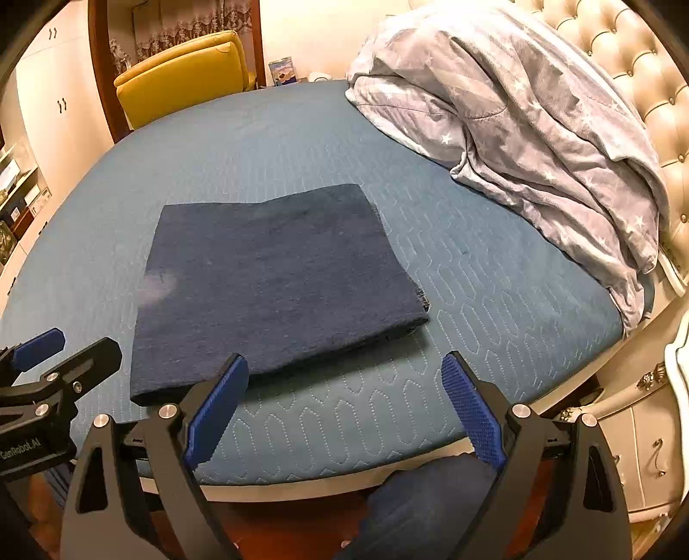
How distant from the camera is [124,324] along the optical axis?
270mm

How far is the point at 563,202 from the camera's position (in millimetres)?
335

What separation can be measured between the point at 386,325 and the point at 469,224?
0.880ft

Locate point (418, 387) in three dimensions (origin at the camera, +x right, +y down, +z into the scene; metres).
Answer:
(0.071, 0.101, 0.242)

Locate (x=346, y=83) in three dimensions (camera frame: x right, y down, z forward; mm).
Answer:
(3, -1153, 1196)

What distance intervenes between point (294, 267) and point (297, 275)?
0.011 meters

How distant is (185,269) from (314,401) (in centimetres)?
21.5

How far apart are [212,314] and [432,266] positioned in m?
0.272

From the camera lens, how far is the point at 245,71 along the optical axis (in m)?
1.181

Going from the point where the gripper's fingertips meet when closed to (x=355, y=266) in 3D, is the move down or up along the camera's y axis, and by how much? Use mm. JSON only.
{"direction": "up", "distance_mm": 57}

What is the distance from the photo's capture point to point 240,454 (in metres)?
0.201

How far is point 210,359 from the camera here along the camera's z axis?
214 mm

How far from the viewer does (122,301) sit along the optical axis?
0.294 m

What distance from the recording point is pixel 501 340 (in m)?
0.268

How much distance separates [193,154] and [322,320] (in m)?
0.676

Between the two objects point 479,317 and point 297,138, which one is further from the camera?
point 297,138

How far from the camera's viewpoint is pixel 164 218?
324 millimetres

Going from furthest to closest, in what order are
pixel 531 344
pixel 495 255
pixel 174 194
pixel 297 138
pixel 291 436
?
pixel 297 138 > pixel 174 194 > pixel 495 255 > pixel 531 344 > pixel 291 436

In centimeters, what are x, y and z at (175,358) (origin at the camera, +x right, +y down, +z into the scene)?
(-16.3, 7.0, 21.1)

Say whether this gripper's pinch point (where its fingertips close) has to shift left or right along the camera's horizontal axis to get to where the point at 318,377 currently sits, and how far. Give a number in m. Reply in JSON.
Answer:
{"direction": "left", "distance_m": 0.028}

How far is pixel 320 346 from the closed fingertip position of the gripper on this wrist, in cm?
9.7

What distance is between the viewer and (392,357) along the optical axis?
261 millimetres

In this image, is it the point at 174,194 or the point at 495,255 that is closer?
the point at 495,255

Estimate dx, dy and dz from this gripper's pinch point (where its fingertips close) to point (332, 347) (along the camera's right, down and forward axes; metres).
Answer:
(-0.012, 0.016, 0.093)

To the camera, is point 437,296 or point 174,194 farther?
point 174,194

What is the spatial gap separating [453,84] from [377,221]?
13.13 inches

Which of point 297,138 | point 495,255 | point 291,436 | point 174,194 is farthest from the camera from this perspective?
point 297,138
